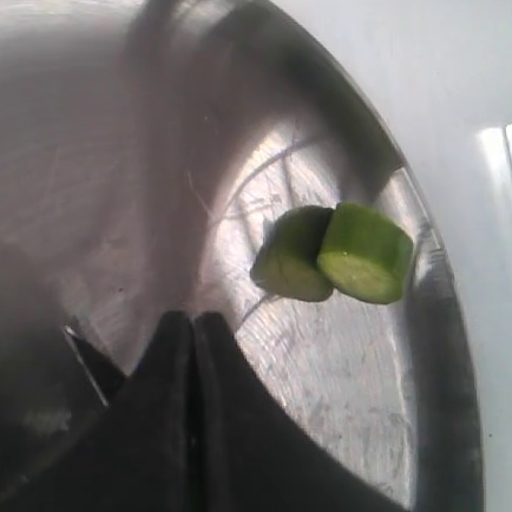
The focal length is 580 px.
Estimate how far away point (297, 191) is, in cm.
19.6
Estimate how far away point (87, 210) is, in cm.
14.2
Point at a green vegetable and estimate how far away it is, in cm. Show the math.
Pixel: (366, 253)
Opposite edges: (325, 239), (407, 270)
Span in pixels = sqrt((407 - 325)**2 + (270 - 239)**2) = 88 px
Actual span ~ 2.6 cm
Distance from the camera = focal length * actual span / span in pixels = 580 * 2.6 / 88 = 17.1 cm
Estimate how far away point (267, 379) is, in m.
0.171
